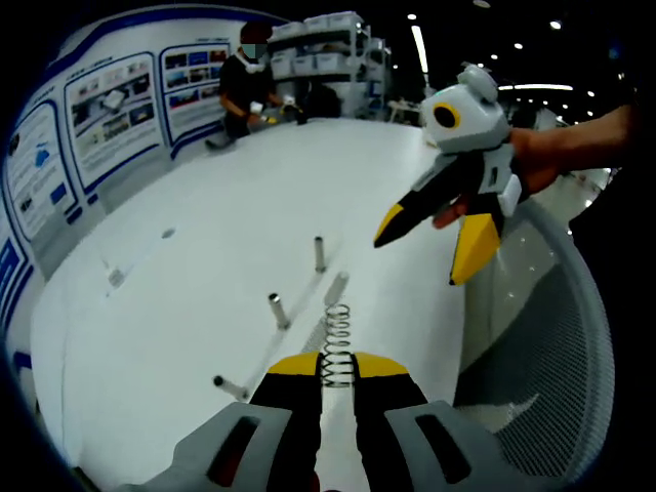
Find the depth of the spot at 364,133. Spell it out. one thousand sixty-seven millimetres
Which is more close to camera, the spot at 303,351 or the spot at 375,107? the spot at 303,351
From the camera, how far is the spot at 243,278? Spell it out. three hundred ten millimetres
